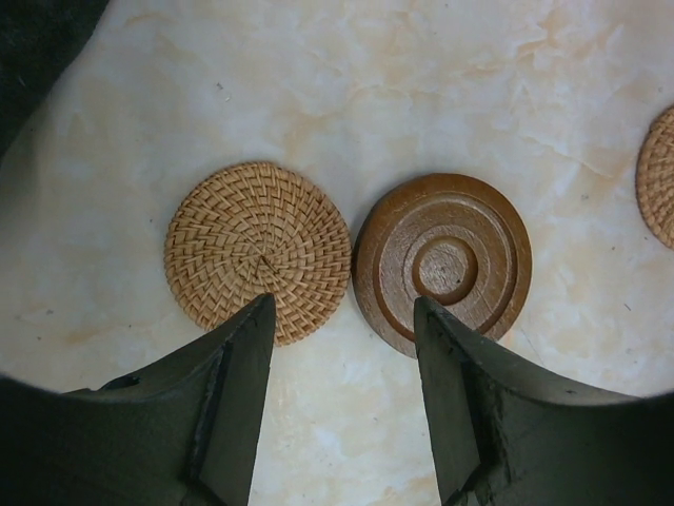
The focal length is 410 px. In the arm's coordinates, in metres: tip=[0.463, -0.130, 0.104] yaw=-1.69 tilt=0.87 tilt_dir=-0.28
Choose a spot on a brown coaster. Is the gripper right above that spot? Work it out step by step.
Brown coaster: at (445, 239)
Where the gripper would land: (319, 286)
Error right in the picture ~ 0.073 m
Error up in the picture ~ 0.026 m
Picture right, in the arm's axes = (cos(yaw), sin(yaw)) = (cos(-1.69), sin(-1.69)) = (-0.119, -0.993)
Picture up, in the arm's axes = (-sin(yaw), cos(yaw)) = (0.993, -0.119)
Move = error right * picture right + error up * picture up = 0.073 * (-0.119, -0.993) + 0.026 * (0.993, -0.119) = (0.017, -0.076) m
Target = tip + move = (0.463, -0.130) + (0.017, -0.076) = (0.480, -0.206) m
Distance to move = sqrt(0.017**2 + (-0.076)**2) = 0.078 m
Lined up (within 0.02 m)? 0.078 >= 0.02, so no
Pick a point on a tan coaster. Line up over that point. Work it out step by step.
Tan coaster: at (656, 157)
Where the gripper would land: (319, 286)
Error right in the picture ~ 0.220 m
Error up in the picture ~ 0.079 m
Picture right, in the arm's axes = (cos(yaw), sin(yaw)) = (cos(-1.69), sin(-1.69)) = (-0.119, -0.993)
Picture up, in the arm's axes = (-sin(yaw), cos(yaw)) = (0.993, -0.119)
Move = error right * picture right + error up * picture up = 0.220 * (-0.119, -0.993) + 0.079 * (0.993, -0.119) = (0.052, -0.228) m
Target = tip + move = (0.463, -0.130) + (0.052, -0.228) = (0.515, -0.358) m
Distance to move = sqrt(0.052**2 + (-0.228)**2) = 0.234 m
Lined up already (within 0.02 m)? 0.234 >= 0.02, so no
